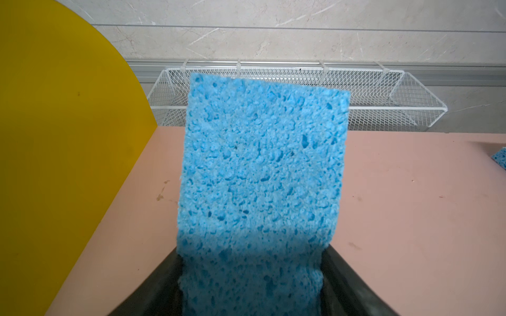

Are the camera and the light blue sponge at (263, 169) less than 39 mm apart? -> No.
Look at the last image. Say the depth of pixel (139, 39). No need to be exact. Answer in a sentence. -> The camera is 302 mm from pixel (139, 39).
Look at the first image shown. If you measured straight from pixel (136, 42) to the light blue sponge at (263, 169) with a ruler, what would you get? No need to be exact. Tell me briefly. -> Close to 360 mm.
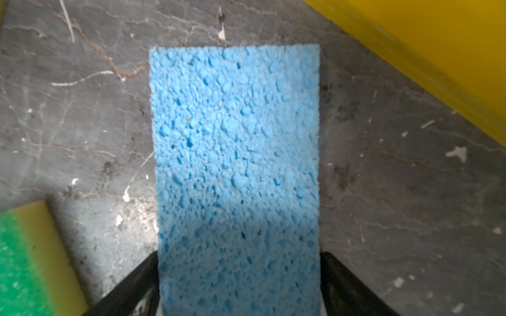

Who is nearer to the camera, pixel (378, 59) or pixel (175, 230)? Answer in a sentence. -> That's pixel (175, 230).
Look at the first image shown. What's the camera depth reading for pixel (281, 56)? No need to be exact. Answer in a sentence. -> It's about 324 mm away.
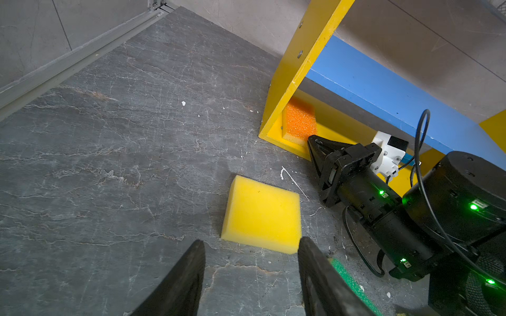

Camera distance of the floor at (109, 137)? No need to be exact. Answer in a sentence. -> The camera is 231 mm from the floor at (109, 137).
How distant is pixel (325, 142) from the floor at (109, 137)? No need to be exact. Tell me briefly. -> Best guess: 318 mm.
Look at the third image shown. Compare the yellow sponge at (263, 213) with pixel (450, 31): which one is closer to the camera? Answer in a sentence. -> The yellow sponge at (263, 213) is the nearer one.
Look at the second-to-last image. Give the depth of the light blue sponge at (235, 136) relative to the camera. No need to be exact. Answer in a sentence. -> It's roughly 77 mm from the lens.
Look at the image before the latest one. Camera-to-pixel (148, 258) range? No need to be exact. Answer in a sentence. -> It's roughly 76 mm from the lens.
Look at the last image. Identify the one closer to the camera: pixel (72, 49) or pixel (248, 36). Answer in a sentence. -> It's pixel (72, 49).
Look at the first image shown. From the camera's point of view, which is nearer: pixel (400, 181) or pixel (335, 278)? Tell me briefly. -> Going with pixel (335, 278).
